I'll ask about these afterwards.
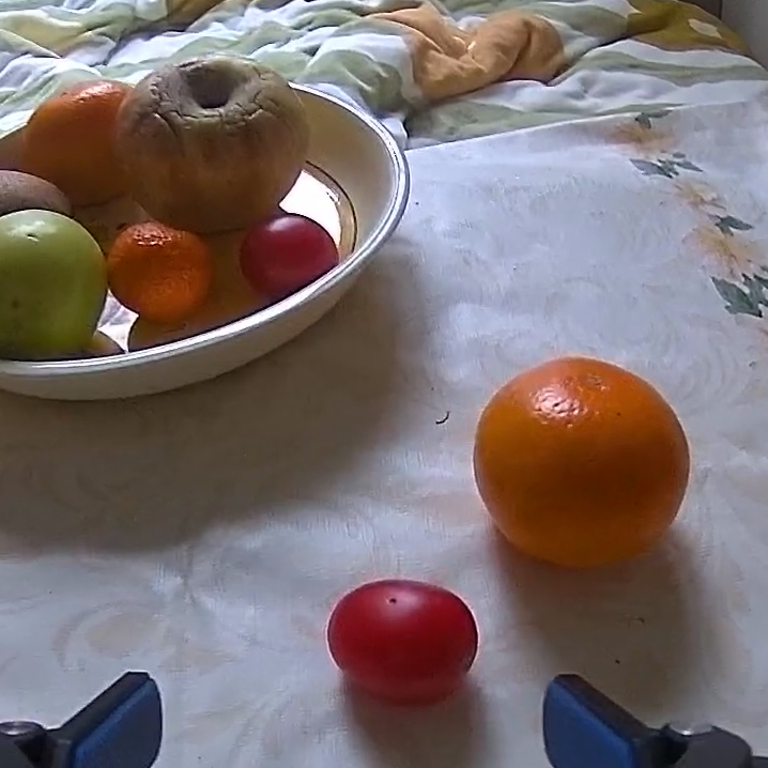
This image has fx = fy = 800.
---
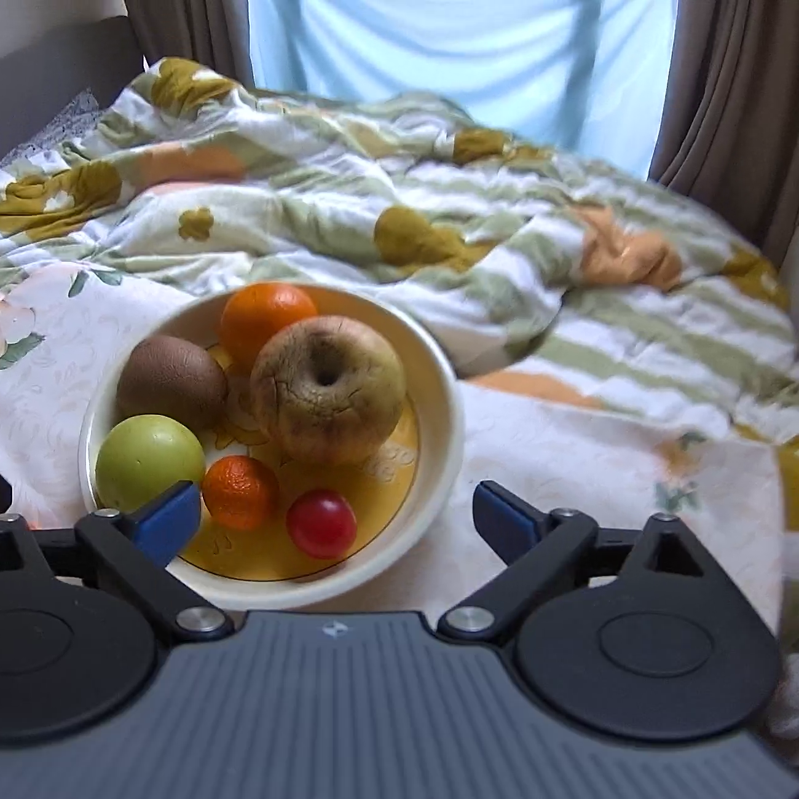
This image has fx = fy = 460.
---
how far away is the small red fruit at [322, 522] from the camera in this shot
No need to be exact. ~7 in
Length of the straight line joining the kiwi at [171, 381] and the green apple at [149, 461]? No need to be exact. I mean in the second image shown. ~2 in
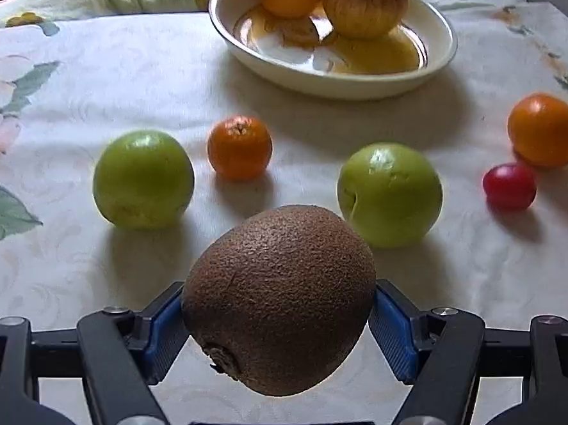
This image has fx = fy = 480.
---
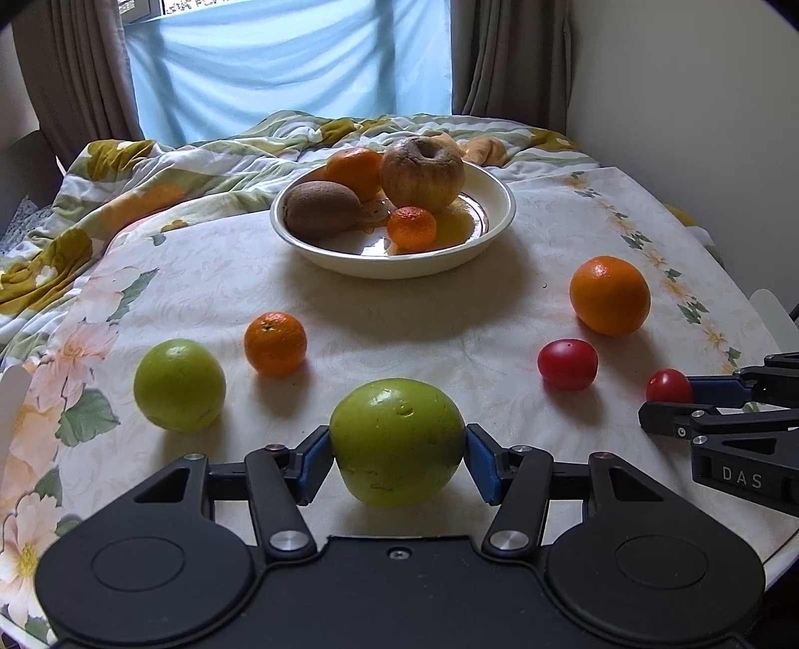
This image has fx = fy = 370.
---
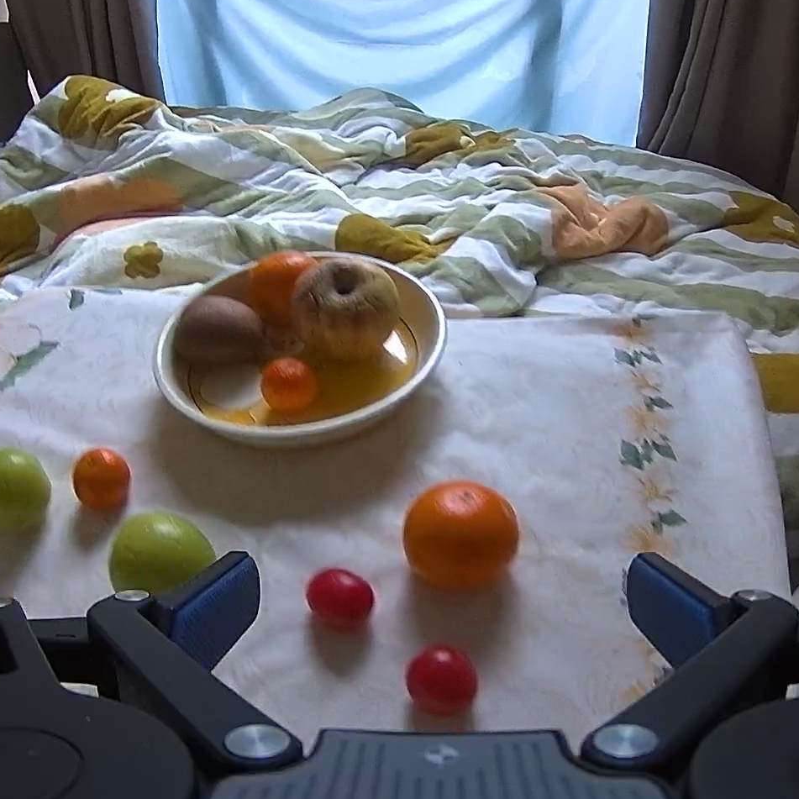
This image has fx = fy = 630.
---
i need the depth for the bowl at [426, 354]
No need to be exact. ~16 in
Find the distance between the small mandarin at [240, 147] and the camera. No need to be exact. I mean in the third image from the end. ~10 in
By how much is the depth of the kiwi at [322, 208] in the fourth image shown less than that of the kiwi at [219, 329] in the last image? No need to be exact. 5 in
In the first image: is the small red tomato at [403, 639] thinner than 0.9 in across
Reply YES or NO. NO
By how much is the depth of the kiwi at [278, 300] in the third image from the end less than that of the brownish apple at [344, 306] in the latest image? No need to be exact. 10 in
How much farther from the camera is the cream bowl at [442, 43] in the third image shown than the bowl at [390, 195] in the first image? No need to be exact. 4 in
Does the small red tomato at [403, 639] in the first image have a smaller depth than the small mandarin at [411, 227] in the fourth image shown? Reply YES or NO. YES
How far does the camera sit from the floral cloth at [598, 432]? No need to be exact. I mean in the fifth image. ~15 in
